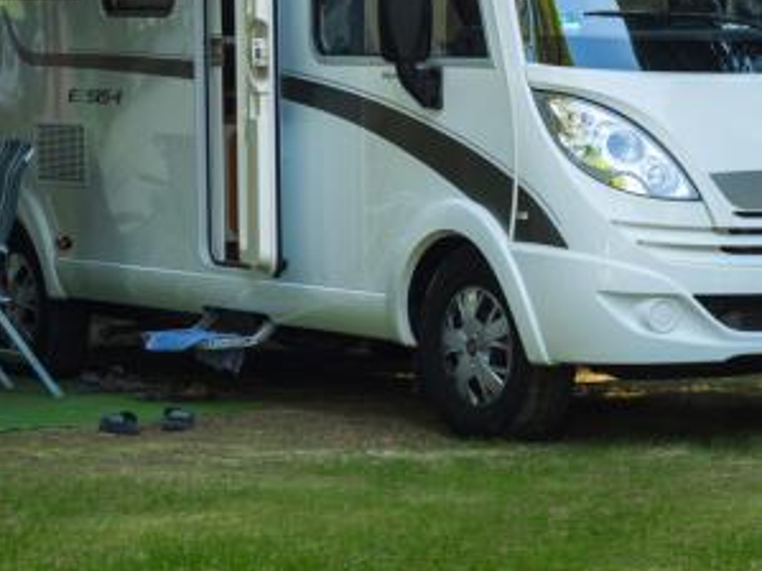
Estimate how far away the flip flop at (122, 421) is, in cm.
1182.8
